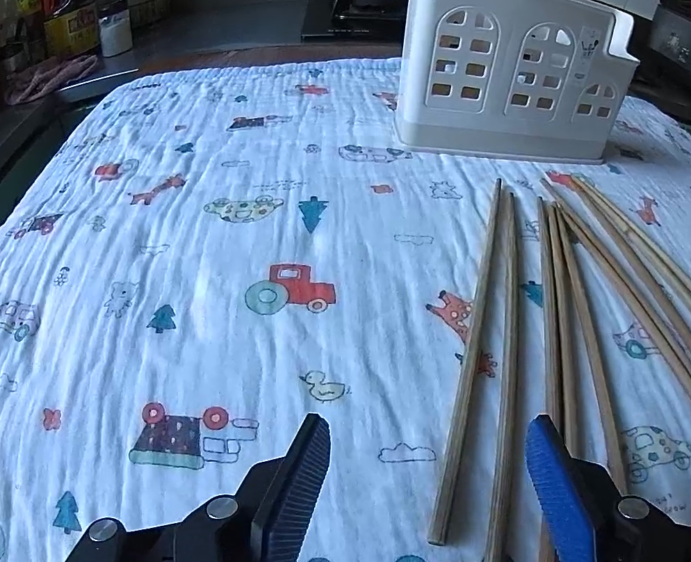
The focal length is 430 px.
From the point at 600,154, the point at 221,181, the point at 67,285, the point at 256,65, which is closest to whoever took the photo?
the point at 67,285

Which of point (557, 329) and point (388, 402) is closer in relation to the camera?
point (388, 402)

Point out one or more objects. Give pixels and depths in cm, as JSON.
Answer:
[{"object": "patterned cloth", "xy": [181, 298], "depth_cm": 21.3}]

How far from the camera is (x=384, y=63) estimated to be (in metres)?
0.467

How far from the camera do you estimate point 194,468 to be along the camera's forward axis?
0.151 metres

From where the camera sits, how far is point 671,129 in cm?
43.4

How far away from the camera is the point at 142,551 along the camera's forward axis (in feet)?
0.218

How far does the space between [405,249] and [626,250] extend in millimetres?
146

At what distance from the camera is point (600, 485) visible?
69 millimetres

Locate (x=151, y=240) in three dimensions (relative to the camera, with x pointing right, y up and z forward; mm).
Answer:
(-121, 26, 245)

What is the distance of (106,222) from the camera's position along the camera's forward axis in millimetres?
260

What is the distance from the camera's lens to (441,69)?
275 millimetres

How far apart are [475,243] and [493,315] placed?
0.180 feet

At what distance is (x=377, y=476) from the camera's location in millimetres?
150

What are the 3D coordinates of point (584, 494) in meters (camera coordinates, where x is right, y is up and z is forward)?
(0.045, -0.042, 0.066)

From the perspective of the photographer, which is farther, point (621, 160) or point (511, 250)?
point (621, 160)

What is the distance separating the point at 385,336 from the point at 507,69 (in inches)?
8.48

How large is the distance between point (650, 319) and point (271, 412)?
202 mm
